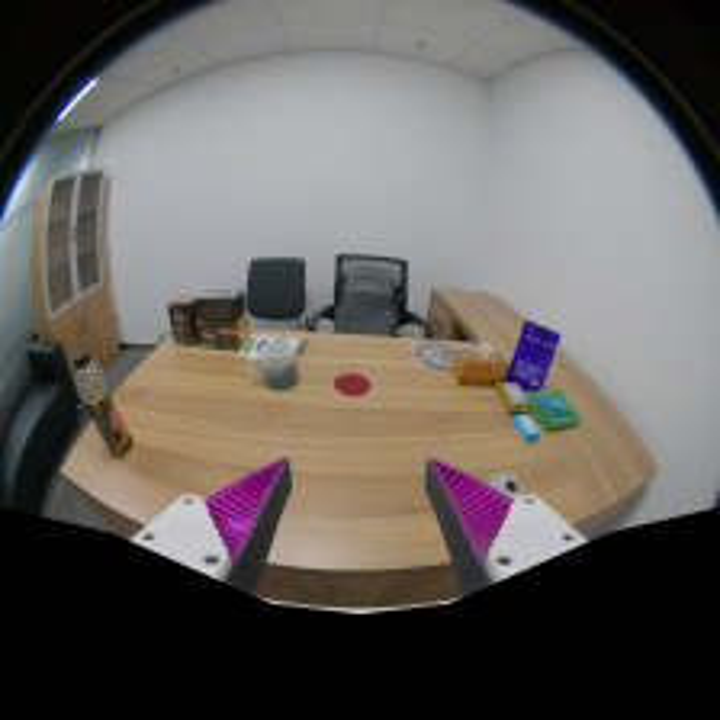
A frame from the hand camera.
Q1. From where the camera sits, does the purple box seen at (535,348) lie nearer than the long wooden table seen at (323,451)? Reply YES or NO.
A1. NO.

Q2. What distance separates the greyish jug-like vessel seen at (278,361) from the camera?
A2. About 24.3 inches.

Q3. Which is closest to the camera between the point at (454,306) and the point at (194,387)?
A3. The point at (194,387).

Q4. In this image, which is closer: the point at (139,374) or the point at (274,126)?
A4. The point at (139,374).

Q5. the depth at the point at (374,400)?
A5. About 25.8 inches.

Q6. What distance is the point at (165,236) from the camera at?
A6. About 63.8 inches.

